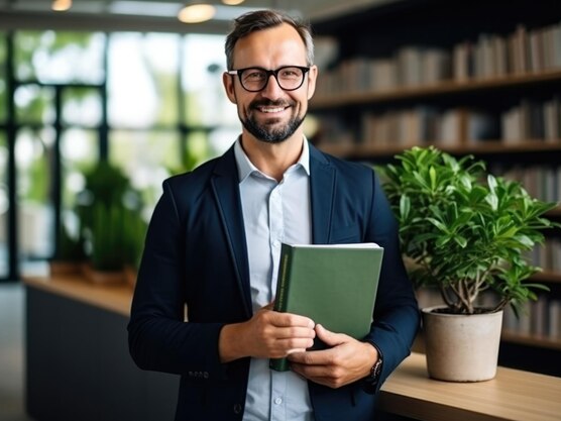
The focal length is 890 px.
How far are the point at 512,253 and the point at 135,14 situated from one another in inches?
352

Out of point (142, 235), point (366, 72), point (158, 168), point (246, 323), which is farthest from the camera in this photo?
point (158, 168)

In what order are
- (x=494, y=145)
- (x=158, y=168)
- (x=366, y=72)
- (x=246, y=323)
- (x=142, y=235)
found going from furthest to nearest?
(x=158, y=168) > (x=366, y=72) > (x=494, y=145) > (x=142, y=235) > (x=246, y=323)

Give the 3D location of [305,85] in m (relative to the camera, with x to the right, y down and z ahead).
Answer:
(0.06, -0.28, 2.01)

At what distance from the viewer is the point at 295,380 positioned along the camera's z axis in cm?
202

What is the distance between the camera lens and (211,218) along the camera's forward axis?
207 cm

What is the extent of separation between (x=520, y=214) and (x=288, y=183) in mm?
611

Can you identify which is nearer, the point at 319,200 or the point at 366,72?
the point at 319,200

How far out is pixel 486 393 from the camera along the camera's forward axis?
2.16 m

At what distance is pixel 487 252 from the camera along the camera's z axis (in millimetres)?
2206

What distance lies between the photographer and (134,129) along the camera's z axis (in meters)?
13.7

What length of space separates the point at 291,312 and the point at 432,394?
20.2 inches

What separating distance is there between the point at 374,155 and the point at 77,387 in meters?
3.90

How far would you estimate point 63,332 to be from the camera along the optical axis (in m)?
5.06

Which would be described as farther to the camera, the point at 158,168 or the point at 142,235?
the point at 158,168

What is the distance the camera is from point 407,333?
206 cm

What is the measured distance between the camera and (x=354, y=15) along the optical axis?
26.1ft

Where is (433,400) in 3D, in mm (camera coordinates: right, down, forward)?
(364, 452, 2113)

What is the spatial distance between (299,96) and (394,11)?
581cm

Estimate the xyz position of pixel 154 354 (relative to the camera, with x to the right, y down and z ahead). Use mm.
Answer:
(-285, 327, 2006)

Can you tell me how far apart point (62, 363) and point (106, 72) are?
917 cm

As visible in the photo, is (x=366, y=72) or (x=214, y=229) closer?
(x=214, y=229)

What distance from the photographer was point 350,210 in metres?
2.10
